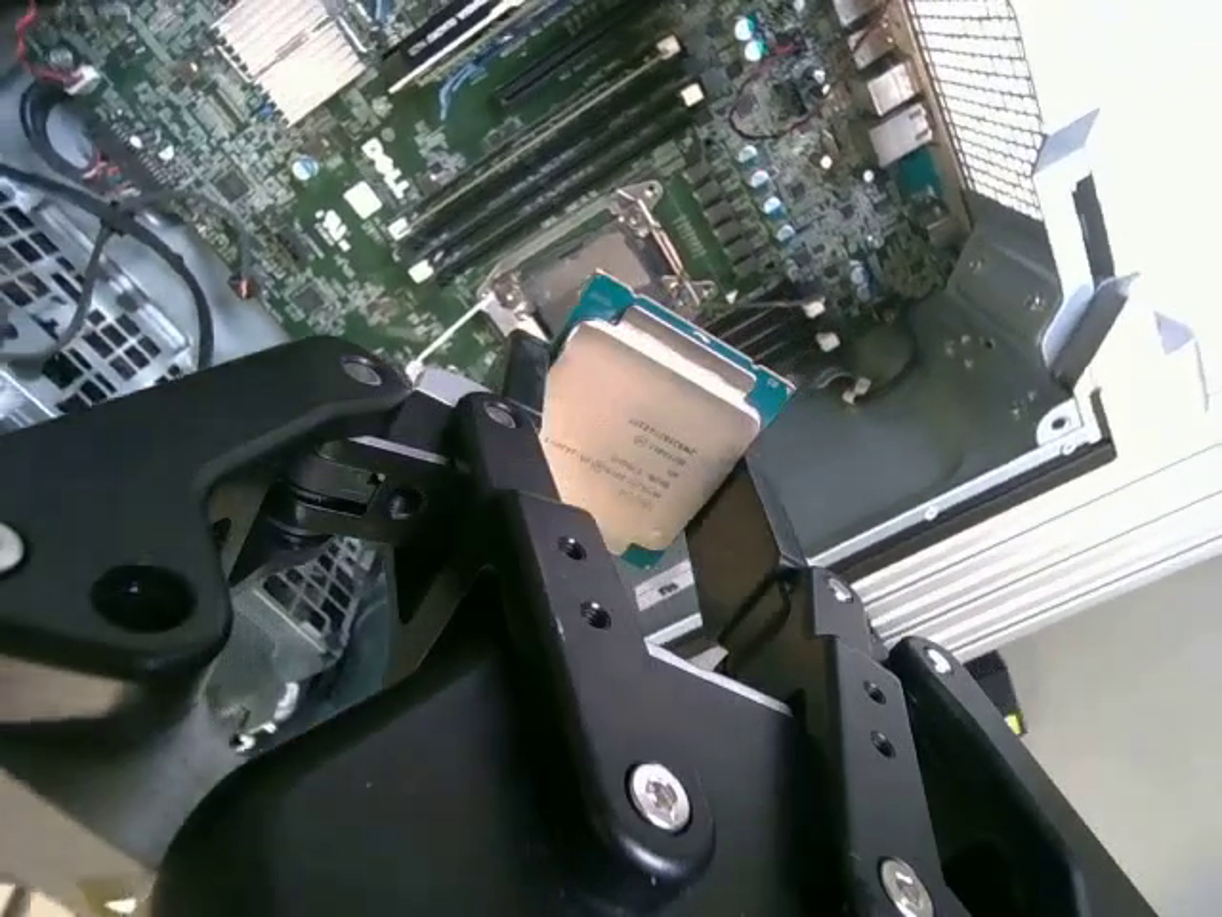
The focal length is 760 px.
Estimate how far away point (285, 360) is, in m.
0.094
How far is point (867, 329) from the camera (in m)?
0.391
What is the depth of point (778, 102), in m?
0.331
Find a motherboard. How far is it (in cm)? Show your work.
Location: (426, 167)
Edge pixels: (104, 190), (942, 190)
Apparent size = 942 - 104 = 838 px
True size ≈ 38.0 cm
Distance = focal length · true size / apparent size = 760 · 38.0 / 838 = 34.5 cm
